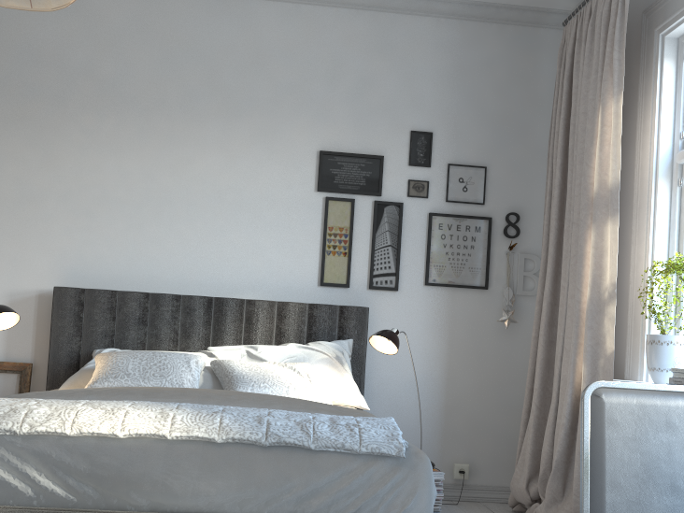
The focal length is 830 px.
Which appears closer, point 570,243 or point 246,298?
point 570,243

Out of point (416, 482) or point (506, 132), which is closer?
point (416, 482)

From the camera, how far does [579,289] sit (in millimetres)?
3896

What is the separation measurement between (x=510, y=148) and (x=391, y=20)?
100 cm

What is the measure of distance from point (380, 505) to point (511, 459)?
2454mm

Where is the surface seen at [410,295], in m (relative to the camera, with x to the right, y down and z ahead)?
(0.39, 0.22, 4.70)

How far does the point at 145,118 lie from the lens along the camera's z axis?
4.64 metres

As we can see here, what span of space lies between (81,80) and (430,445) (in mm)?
2807

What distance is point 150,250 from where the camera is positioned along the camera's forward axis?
4575mm

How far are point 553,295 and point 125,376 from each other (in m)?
2.18

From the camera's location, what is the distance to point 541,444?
420 centimetres

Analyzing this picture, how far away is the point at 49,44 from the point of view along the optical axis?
182 inches

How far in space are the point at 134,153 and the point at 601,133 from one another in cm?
246

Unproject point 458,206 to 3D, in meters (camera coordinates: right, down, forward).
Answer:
(0.67, -0.29, 4.79)

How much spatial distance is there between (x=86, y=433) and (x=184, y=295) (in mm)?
2077

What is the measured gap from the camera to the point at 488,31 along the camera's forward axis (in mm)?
4901

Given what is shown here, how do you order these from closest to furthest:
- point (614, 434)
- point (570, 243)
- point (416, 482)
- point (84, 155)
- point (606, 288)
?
1. point (614, 434)
2. point (416, 482)
3. point (606, 288)
4. point (570, 243)
5. point (84, 155)

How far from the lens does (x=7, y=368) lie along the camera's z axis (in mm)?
4396

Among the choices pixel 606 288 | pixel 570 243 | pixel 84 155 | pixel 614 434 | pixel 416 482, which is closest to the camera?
pixel 614 434

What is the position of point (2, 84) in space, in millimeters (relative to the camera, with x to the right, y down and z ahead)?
(-1857, -937, 4577)

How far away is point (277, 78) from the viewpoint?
4.74m

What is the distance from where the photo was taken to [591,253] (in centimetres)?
385

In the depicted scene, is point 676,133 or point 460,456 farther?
point 460,456
